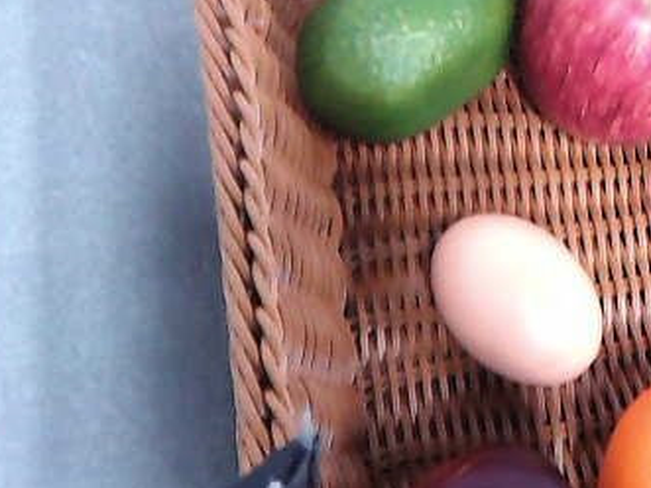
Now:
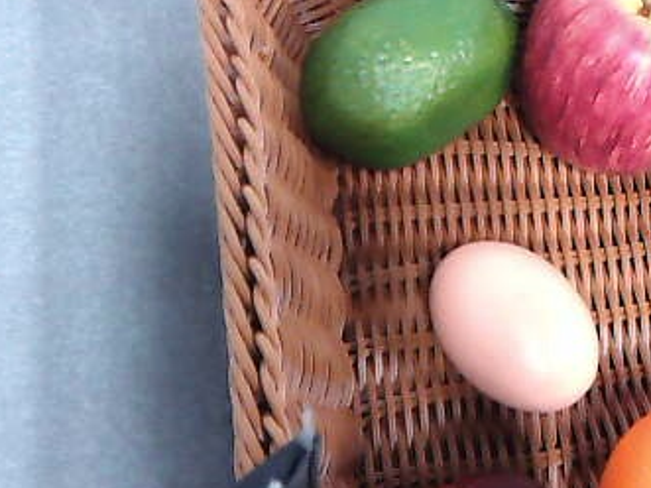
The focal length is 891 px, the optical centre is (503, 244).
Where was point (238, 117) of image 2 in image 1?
[234, 91]
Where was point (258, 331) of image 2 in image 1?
[258, 307]
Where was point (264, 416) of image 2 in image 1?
[265, 391]
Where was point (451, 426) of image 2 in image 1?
[455, 400]
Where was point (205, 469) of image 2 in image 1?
[208, 446]
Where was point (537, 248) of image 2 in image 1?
[539, 221]
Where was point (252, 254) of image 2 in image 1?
[251, 230]
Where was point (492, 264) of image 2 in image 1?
[493, 236]
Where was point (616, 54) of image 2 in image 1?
[616, 21]
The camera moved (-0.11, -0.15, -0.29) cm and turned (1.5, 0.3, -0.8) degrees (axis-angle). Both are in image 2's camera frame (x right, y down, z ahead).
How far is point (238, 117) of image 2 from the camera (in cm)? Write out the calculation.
Same point in image 1: (234, 91)
Lens distortion: small
Corrected for the turn = (234, 91) rotated by (-1.5, -0.3, 0.8) degrees = (232, 111)
Disparity in x = 232 − 238 = -6 px, too small to triangulate
Depth ≈ 25.8 cm
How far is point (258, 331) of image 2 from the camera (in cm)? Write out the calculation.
Same point in image 1: (258, 307)
Lens distortion: small
Corrected for the turn = (258, 307) rotated by (-1.5, -0.3, 0.8) degrees = (251, 327)
Disparity in x = 251 − 258 = -7 px, too small to triangulate
Depth ≈ 23.6 cm
